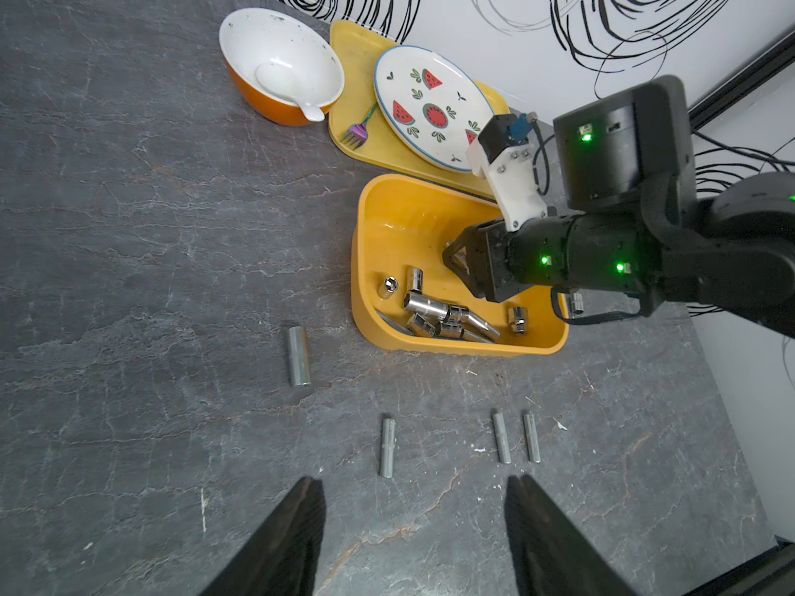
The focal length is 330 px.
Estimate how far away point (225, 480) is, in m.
0.24
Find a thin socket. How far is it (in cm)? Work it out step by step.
Position in the image: (299, 361)
Endpoints: (296, 326), (301, 385)
Size in pixels = √((301 − 296)² + (385 − 326)²) = 59 px
True size ≈ 4.7 cm
Distance from the camera = focal length × true size ÷ size in pixels = 330 × 4.7 ÷ 59 = 26.3 cm
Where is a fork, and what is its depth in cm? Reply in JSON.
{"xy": [355, 137], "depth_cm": 40.3}
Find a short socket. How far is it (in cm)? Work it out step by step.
Position in the image: (432, 309)
Endpoints: (404, 299), (446, 315)
Size in pixels = √((446 − 404)² + (315 − 299)²) = 45 px
True size ≈ 4.9 cm
Distance from the camera = focal length × true size ÷ size in pixels = 330 × 4.9 ÷ 45 = 35.9 cm
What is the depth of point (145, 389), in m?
0.24
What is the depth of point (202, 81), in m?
0.35
